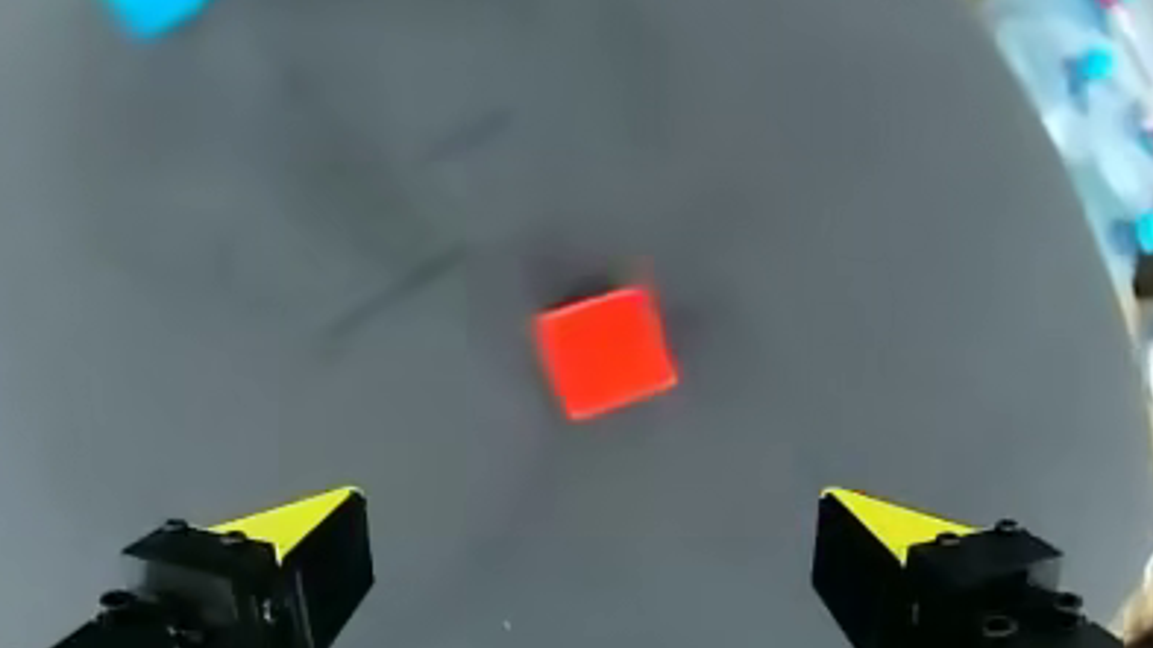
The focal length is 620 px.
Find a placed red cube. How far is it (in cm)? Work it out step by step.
Location: (599, 344)
Edges: (546, 372), (660, 334)
Apparent span = √((660 - 546)² + (372 - 334)²) = 120 px
Real span ≈ 3.2 cm
Distance from the camera = focal length · real span / apparent span = 620 · 3.2 / 120 = 16.5 cm
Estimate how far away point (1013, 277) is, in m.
0.23
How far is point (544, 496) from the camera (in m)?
0.18
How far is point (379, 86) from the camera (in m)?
0.19
